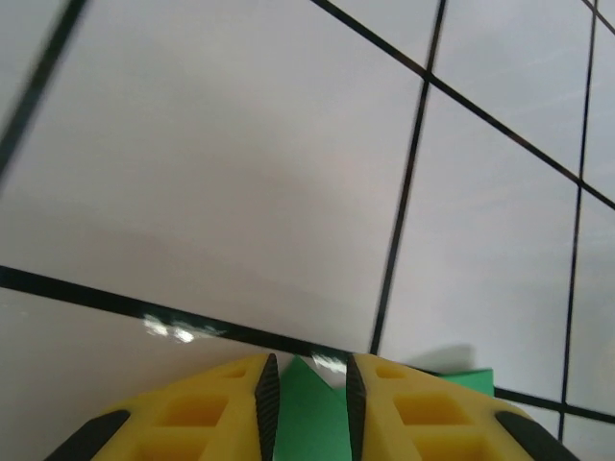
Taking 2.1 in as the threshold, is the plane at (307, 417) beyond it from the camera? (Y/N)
Y
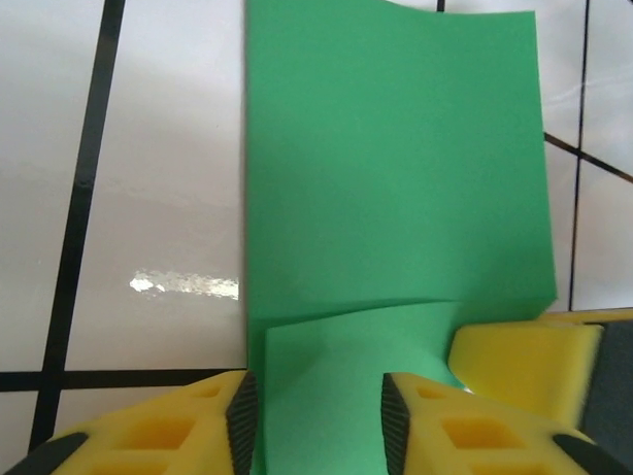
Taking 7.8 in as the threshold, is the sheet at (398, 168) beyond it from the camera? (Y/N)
N
